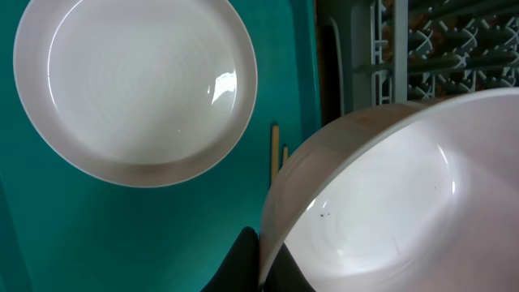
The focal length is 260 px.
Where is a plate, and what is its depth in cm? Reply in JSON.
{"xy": [133, 81], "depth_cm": 22.8}
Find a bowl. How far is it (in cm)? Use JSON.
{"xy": [389, 202], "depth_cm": 11.4}
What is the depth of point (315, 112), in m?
0.260
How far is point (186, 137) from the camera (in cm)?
24.4
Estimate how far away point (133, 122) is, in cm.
23.3
